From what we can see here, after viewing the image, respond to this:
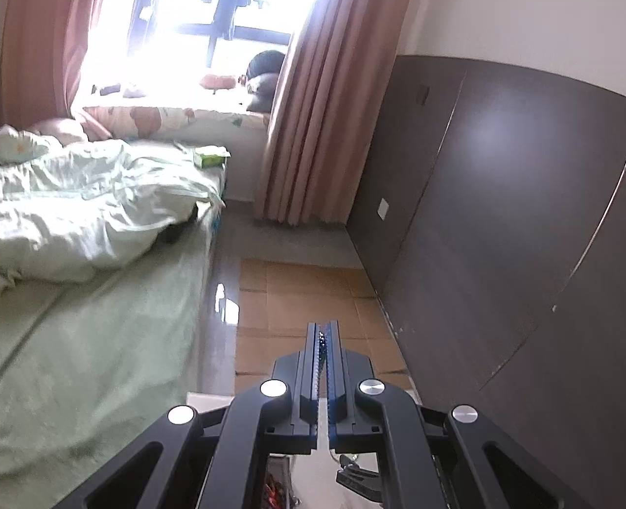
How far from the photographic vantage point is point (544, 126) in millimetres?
577

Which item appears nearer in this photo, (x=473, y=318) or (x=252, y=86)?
(x=473, y=318)

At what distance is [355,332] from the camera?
1.261 metres

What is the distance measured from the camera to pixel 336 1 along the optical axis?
1091 millimetres

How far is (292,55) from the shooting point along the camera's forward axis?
1.253 meters

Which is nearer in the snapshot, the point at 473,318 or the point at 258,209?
the point at 473,318

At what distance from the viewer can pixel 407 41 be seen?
4.350 ft

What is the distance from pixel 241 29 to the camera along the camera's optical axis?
1.905m

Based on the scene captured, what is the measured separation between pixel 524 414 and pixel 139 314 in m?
0.969

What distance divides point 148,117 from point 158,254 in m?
1.170

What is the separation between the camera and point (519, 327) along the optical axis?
2.129 feet

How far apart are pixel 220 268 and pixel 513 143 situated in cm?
132.2

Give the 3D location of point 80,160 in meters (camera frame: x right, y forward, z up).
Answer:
(-0.907, 0.868, 0.358)

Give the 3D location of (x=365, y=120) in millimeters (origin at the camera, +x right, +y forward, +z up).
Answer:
(293, 1568, 759)

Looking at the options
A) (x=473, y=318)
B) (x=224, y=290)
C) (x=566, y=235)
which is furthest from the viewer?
(x=224, y=290)

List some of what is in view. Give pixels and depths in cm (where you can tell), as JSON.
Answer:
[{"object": "dark beaded string", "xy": [321, 350]}, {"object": "white table", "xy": [318, 494], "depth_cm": 35.5}, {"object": "dark panelled wall", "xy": [543, 234], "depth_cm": 60.1}]

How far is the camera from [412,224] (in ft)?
4.038

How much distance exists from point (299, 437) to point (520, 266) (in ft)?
2.711
